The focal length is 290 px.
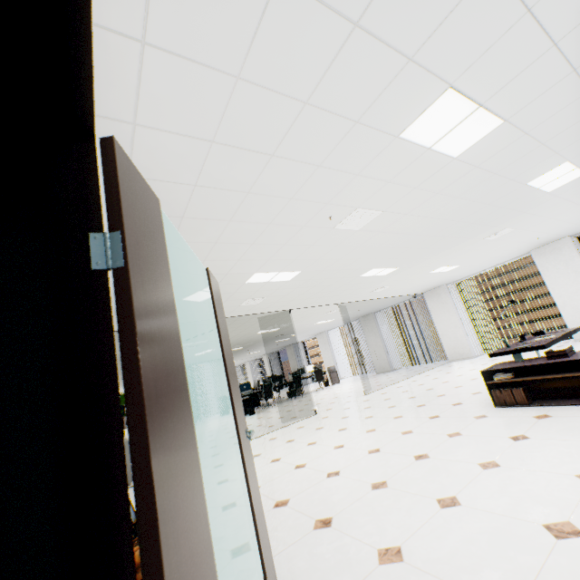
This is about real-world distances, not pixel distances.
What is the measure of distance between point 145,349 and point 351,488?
3.20m

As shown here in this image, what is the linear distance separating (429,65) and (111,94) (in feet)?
6.55

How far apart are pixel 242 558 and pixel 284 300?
539 centimetres

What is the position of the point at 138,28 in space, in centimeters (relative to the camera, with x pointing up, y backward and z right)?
(123, -136, -71)

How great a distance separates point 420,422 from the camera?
469 centimetres

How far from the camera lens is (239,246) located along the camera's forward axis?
12.5ft

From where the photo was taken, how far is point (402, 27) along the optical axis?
1.66 metres

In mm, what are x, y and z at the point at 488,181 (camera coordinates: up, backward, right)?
(1433, -3838, 2633)

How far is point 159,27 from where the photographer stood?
1379mm

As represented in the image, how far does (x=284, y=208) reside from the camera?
3.21 meters

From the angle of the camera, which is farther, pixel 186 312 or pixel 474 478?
pixel 186 312

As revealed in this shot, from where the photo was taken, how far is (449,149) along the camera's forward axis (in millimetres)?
2908

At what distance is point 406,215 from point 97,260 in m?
4.23

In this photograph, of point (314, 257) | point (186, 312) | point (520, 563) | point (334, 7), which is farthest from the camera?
point (186, 312)

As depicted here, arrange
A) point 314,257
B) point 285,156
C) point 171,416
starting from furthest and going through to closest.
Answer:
point 314,257 > point 285,156 > point 171,416

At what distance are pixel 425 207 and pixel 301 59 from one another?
3044 mm

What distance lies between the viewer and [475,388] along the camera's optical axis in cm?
608

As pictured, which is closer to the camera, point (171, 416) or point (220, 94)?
point (171, 416)

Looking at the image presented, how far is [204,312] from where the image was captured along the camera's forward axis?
6.52 meters

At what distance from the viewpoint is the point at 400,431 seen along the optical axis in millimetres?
4508

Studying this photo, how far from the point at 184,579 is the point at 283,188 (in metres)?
2.75

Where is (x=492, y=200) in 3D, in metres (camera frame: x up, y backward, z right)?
(1.39, -4.50, 3.15)

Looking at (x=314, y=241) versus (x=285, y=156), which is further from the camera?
(x=314, y=241)
